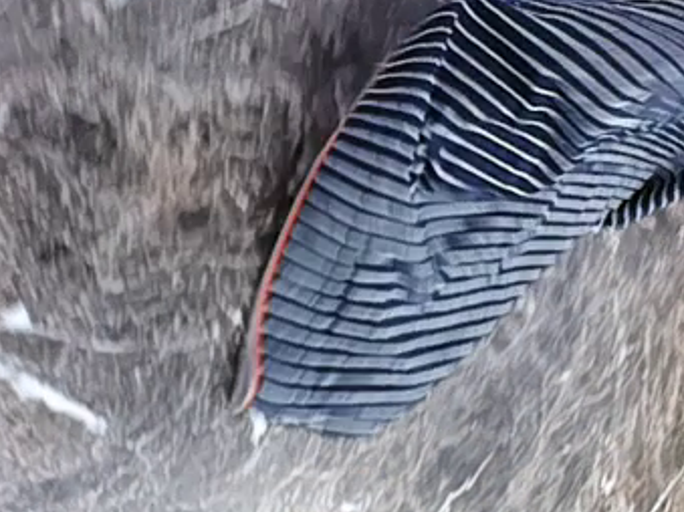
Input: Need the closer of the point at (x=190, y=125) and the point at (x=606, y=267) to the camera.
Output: The point at (x=190, y=125).
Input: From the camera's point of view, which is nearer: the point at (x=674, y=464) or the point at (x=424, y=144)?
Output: The point at (x=424, y=144).
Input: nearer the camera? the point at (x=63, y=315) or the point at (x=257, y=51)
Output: The point at (x=63, y=315).
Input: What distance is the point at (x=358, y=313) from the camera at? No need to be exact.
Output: 219 millimeters.
